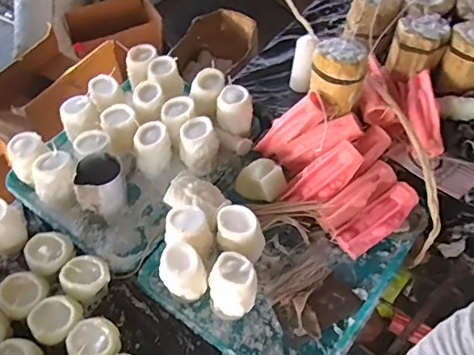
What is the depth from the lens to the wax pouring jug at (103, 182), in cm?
85.5
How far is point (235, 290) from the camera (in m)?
0.697
